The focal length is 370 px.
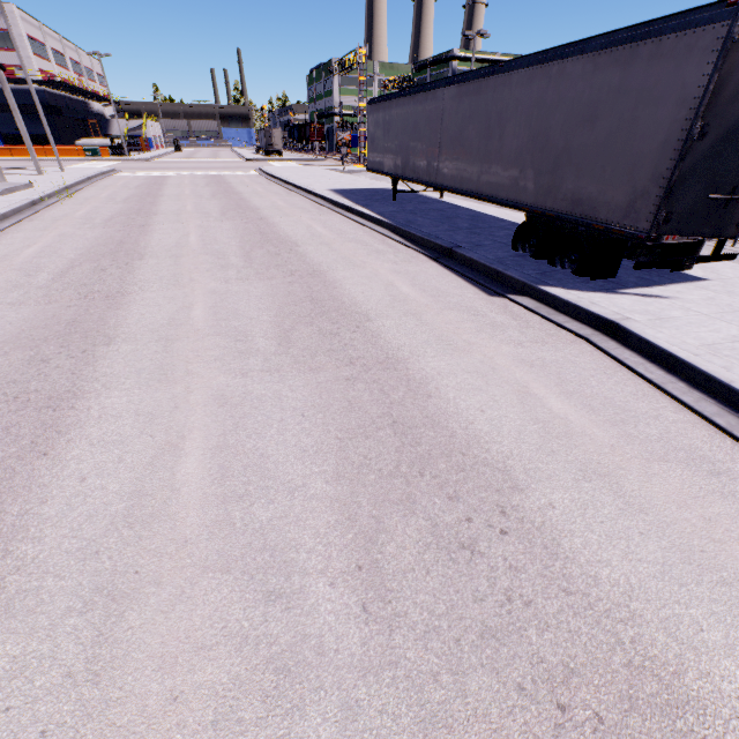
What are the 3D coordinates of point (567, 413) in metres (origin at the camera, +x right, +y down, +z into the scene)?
(2.11, 0.47, 3.95)

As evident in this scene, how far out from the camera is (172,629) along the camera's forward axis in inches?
85.3

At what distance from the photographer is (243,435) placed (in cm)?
359

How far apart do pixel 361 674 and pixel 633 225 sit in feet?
23.4

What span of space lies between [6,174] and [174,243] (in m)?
24.2

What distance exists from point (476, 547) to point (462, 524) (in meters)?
0.19

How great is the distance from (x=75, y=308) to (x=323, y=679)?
684 centimetres

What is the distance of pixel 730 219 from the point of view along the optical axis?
217 inches

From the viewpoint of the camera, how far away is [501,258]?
823 cm

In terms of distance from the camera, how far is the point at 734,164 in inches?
204

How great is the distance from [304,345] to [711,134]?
248 inches

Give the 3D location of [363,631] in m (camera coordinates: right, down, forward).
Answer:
(-0.04, 1.54, 2.17)

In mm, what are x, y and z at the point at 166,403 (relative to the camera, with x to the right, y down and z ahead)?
(-2202, 370, 4016)

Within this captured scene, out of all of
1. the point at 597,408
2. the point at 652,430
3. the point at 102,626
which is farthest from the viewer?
the point at 597,408

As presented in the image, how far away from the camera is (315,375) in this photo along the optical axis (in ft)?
14.9

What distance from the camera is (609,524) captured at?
280 cm

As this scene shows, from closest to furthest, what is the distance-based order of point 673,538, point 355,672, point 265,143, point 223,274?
point 355,672
point 673,538
point 223,274
point 265,143

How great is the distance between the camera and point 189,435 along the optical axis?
11.8ft

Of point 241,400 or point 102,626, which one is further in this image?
point 241,400

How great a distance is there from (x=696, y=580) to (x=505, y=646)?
1.44m

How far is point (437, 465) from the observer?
3.29 m

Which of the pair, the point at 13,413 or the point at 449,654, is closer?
the point at 449,654

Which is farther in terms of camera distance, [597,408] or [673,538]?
[597,408]
